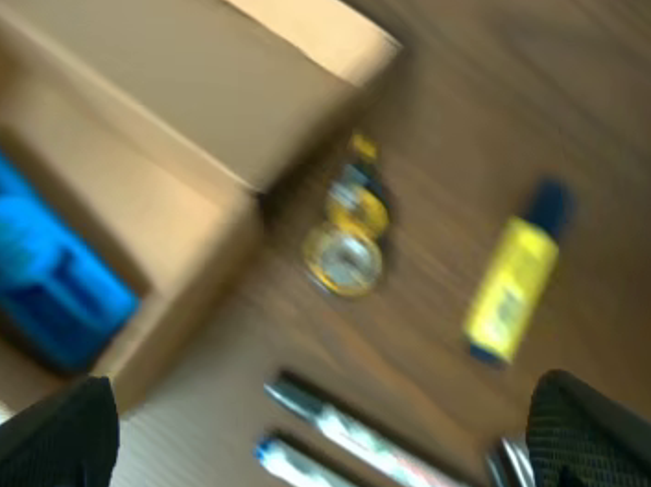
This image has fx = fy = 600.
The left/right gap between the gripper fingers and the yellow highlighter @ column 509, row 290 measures 11.1 centimetres right.
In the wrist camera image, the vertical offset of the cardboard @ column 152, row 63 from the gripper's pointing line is 0.7 centimetres up.
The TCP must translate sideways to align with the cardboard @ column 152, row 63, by 8.5 centimetres left.
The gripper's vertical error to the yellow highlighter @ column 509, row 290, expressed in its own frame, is 12.2 centimetres down.
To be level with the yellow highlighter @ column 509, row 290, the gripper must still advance 22.4 centimetres.
